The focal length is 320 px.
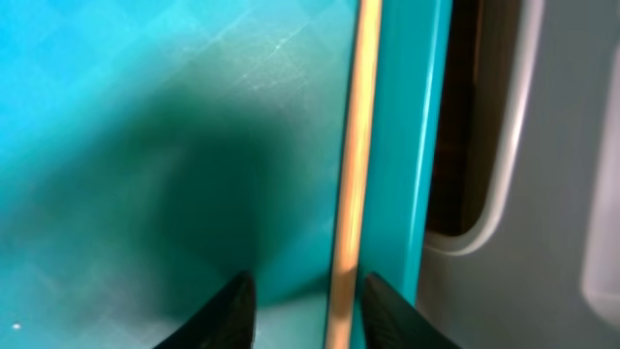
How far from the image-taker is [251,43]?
90 mm

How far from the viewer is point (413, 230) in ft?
0.28

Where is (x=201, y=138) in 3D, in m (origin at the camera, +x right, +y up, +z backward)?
(-0.031, 0.010, -0.091)

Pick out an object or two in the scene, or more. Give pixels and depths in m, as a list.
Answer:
- thin wooden chopstick (354,145): 0.094 m

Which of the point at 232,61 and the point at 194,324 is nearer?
the point at 194,324

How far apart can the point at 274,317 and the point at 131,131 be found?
0.235ft

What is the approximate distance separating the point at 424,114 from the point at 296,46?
0.04 meters

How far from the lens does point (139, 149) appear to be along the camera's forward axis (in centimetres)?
8.8

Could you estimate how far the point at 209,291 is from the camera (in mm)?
97

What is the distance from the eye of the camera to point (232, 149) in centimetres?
9.3

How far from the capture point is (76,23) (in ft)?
0.27

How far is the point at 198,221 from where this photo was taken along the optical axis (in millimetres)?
94

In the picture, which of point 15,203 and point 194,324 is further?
point 15,203

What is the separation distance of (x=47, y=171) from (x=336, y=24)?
90 millimetres

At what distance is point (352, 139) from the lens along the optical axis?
0.09 metres

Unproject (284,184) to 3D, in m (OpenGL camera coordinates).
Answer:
(-0.007, -0.003, -0.095)

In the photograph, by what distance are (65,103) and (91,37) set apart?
1.9 centimetres

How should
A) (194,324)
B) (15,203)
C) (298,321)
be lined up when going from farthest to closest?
1. (298,321)
2. (15,203)
3. (194,324)
